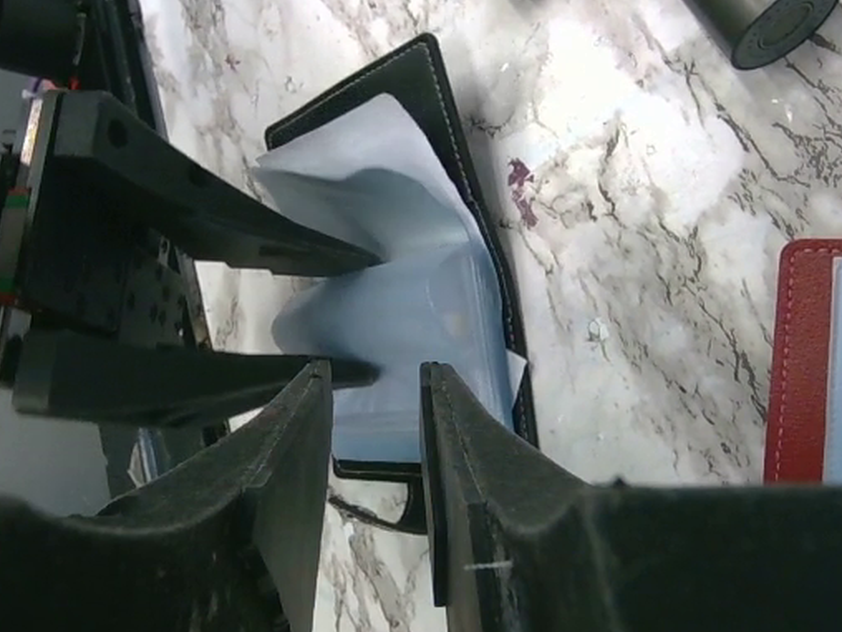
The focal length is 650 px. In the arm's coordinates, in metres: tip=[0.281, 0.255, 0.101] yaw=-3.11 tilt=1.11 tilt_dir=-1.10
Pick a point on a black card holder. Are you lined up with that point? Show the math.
Black card holder: at (408, 73)
Spot straight below the gripper: (562, 365)
Error right in the picture ≈ -0.047 m
Error up in the picture ≈ 0.108 m
Picture right, in the arm's axes = (cos(yaw), sin(yaw)) = (cos(-3.11), sin(-3.11)) = (-1.000, -0.032)
Picture up, in the arm's axes = (-sin(yaw), cos(yaw)) = (0.032, -1.000)
Move = error right * picture right + error up * picture up = -0.047 * (-1.000, -0.032) + 0.108 * (0.032, -1.000) = (0.050, -0.106) m
Goal = tip + move = (0.281, 0.255) + (0.050, -0.106) = (0.331, 0.149) m
Distance to move = sqrt(0.050^2 + (-0.106)^2) = 0.117 m
Lined up (within 0.02 m)? 0.117 >= 0.02, so no
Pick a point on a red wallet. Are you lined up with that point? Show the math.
Red wallet: at (806, 264)
Spot straight below the gripper: (562, 365)
Error right in the picture ≈ 0.074 m
Error up in the picture ≈ 0.027 m
Picture right, in the arm's axes = (cos(yaw), sin(yaw)) = (cos(-3.11), sin(-3.11)) = (-1.000, -0.032)
Picture up, in the arm's axes = (-sin(yaw), cos(yaw)) = (0.032, -1.000)
Move = error right * picture right + error up * picture up = 0.074 * (-1.000, -0.032) + 0.027 * (0.032, -1.000) = (-0.073, -0.029) m
Goal = tip + move = (0.281, 0.255) + (-0.073, -0.029) = (0.208, 0.226) m
Distance to move = sqrt((-0.073)^2 + (-0.029)^2) = 0.079 m
Lined up (within 0.02 m)? 0.079 >= 0.02, so no
